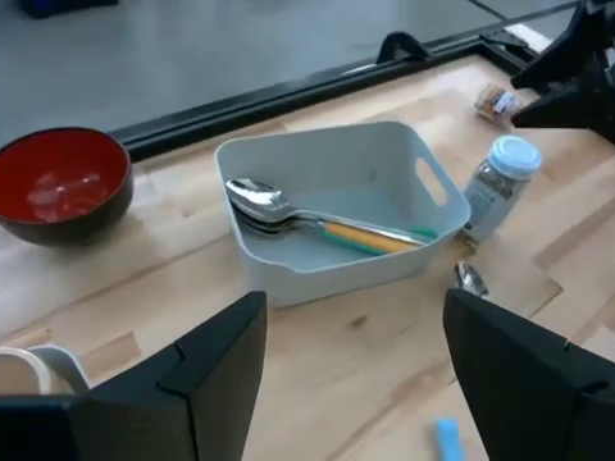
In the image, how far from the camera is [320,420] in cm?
30.6

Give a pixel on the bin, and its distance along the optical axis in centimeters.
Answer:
(335, 270), 32.6 centimeters

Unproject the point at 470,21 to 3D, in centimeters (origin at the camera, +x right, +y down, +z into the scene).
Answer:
(115.9, -148.5, 290.2)

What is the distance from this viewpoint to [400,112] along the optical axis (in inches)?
22.06

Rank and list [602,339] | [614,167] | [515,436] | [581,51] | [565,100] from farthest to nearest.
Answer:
[614,167], [602,339], [581,51], [565,100], [515,436]

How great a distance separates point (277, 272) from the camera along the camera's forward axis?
0.305 metres

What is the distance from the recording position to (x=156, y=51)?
2.261 meters

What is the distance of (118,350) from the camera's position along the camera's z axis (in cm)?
32.4

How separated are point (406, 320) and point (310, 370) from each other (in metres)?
0.097

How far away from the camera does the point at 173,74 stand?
2147mm

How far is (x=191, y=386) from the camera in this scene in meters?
0.061

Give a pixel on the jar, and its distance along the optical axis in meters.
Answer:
[500, 186], 0.365 meters

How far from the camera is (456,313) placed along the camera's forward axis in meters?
0.097

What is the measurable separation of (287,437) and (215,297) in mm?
129

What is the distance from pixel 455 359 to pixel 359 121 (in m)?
0.476

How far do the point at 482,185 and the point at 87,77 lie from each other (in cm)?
221.4

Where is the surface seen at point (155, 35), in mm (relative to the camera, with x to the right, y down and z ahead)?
(-855, -1101, 2356)

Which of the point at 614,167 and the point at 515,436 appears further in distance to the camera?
the point at 614,167

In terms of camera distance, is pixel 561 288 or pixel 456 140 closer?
pixel 561 288
